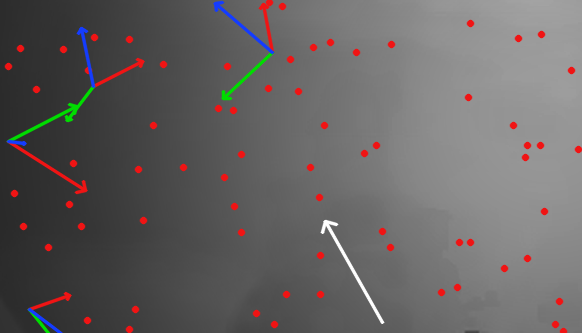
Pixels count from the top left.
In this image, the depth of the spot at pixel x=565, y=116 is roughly 11 in.
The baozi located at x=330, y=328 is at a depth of 11 in.
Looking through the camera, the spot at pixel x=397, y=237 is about 11 in away.
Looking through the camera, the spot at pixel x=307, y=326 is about 11 in away.
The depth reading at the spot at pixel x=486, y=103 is 11 in.
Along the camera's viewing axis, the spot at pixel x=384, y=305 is 11 in out.
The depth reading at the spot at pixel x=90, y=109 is 10 in.
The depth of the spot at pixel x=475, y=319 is 11 in.
